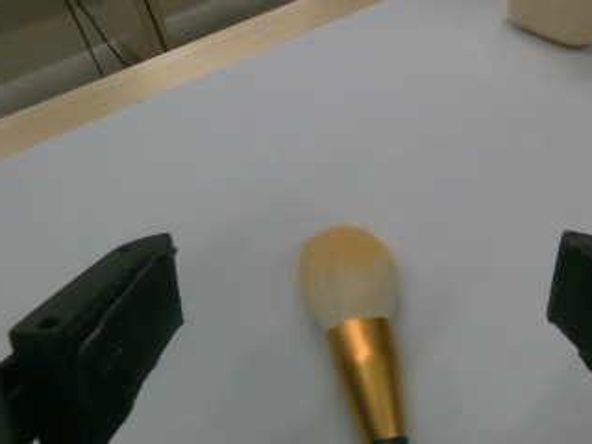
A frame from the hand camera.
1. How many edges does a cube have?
Twelve edges
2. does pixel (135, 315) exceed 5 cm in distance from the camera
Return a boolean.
True
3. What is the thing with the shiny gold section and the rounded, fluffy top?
It looks like a makeup brush.
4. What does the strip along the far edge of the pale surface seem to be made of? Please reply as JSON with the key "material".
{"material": "wood"}
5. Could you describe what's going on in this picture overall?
A soft-bristled brush lies on a plain, pale surface with a light wooden edge behind it. Dark gripper fingers reach in from the left and right sides. Part of a cream-colored object is visible in the top right corner, and a couple of thin dark cables hang at the top left.
